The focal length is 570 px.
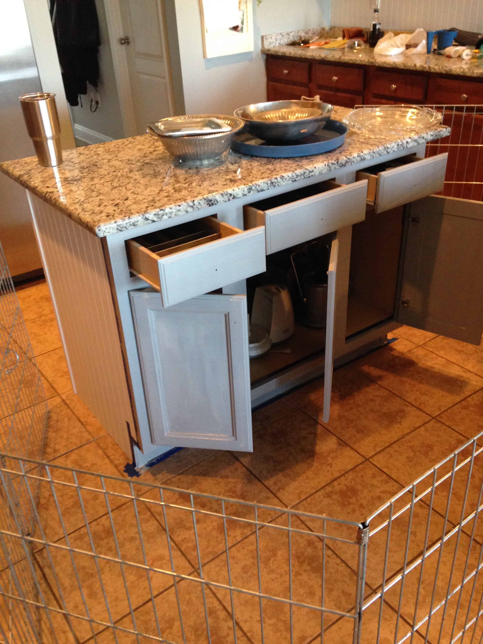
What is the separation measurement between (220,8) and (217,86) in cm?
43

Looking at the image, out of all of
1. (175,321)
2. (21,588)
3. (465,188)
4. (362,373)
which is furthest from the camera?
(465,188)

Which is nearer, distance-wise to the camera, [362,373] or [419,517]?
[419,517]

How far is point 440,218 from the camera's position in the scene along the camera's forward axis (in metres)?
1.91

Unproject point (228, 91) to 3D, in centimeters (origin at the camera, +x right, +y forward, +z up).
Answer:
(-8, 366, 148)

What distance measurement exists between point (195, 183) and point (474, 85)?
1903 mm

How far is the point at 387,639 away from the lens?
1290 millimetres

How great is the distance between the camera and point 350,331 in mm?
2123

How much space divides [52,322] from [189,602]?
5.22 ft

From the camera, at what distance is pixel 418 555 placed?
148cm

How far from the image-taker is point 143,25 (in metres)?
3.63

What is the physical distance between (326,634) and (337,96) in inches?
118

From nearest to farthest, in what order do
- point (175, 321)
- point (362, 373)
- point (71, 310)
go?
point (175, 321) < point (71, 310) < point (362, 373)

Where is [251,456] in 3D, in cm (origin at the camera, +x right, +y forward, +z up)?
(3, 182, -43)

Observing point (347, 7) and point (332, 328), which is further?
point (347, 7)

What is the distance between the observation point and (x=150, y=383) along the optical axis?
158 cm

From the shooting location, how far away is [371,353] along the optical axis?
7.52 feet

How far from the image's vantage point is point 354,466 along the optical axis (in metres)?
1.75

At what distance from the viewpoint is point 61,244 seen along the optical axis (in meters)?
1.66

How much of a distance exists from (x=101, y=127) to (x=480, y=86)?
3.04m

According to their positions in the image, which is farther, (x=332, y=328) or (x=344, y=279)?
(x=344, y=279)

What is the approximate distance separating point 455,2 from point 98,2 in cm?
232

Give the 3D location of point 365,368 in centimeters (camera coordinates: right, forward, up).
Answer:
(48, 220, -18)
